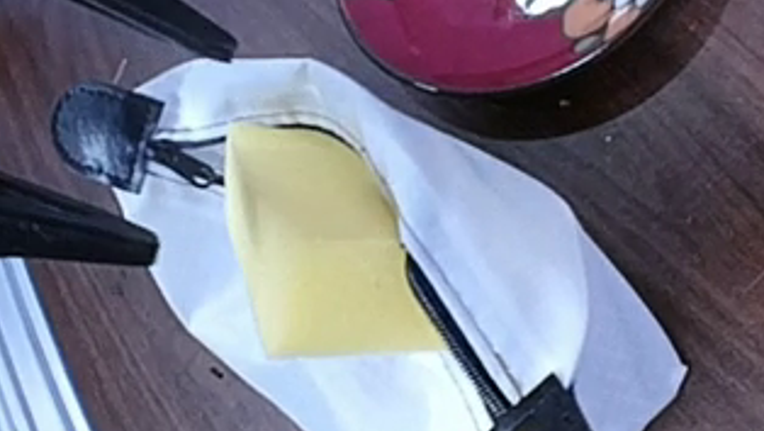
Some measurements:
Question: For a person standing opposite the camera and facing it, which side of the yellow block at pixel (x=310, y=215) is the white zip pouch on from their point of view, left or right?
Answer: left

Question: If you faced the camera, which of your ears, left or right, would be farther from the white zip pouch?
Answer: right

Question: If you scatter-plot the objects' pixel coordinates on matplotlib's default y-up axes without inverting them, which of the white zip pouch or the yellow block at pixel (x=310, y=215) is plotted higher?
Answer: the white zip pouch

